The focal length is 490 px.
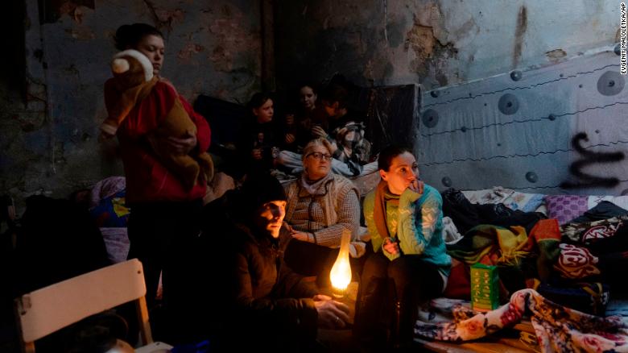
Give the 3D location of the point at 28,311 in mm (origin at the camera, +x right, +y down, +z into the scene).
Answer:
(-963, 455, 1664)

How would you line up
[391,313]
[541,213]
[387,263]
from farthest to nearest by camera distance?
[541,213]
[387,263]
[391,313]

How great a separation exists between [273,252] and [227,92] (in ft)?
14.2

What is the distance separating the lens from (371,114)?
559 cm

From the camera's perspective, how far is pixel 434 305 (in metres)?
3.13

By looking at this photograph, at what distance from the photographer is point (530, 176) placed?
15.5 feet

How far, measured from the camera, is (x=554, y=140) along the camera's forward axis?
457 cm

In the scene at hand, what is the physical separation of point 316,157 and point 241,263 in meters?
1.57

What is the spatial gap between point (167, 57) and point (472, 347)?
193 inches

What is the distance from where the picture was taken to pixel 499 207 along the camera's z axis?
437 centimetres

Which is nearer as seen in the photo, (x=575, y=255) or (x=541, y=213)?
(x=575, y=255)

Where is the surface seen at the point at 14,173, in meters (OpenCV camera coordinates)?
(-3.03, -0.03, 5.00)

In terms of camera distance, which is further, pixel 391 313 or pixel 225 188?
pixel 225 188

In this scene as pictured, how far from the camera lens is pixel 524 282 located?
3.17 metres

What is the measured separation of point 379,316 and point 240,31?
5.02 metres

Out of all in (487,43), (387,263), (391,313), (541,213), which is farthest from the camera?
(487,43)

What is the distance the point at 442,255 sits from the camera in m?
3.21

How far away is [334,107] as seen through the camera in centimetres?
551

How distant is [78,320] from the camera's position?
1.83 metres

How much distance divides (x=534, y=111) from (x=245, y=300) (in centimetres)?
353

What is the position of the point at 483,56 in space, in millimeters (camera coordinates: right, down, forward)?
(1745, -1231, 5078)

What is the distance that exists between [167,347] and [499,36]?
437 centimetres
